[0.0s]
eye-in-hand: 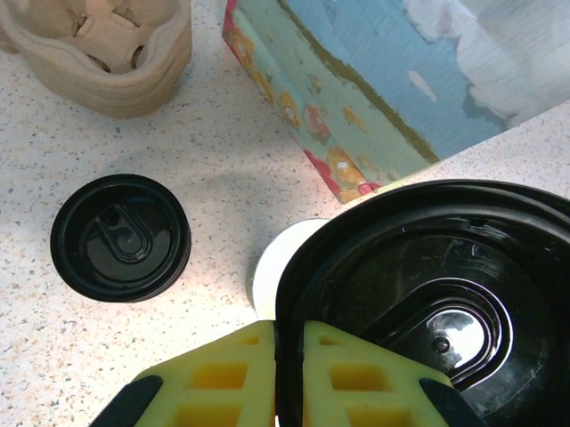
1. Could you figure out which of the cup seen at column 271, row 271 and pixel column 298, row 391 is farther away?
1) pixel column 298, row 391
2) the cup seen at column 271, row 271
2) the cup seen at column 271, row 271
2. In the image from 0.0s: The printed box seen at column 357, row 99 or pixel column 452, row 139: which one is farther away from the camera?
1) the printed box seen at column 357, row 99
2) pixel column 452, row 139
1) the printed box seen at column 357, row 99
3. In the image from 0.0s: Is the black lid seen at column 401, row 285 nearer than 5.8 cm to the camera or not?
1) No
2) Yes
1) No
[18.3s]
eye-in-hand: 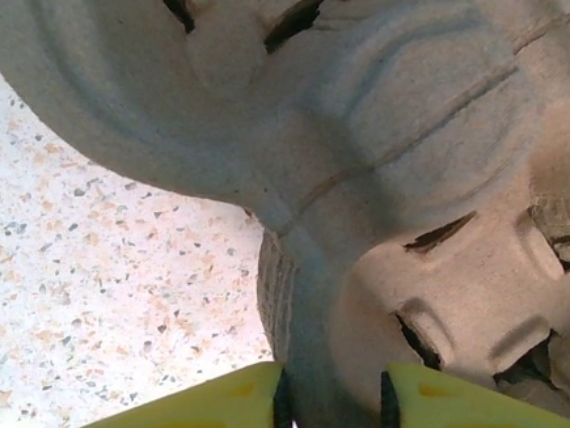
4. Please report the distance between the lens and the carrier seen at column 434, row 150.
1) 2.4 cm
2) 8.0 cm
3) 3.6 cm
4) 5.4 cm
2) 8.0 cm
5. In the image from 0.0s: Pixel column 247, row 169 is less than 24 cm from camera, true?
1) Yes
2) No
2) No
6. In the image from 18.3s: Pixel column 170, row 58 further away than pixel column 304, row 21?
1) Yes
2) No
2) No
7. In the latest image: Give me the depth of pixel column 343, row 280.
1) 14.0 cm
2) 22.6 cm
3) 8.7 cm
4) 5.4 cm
3) 8.7 cm
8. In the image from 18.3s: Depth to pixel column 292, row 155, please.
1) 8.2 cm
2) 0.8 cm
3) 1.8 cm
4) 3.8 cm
1) 8.2 cm
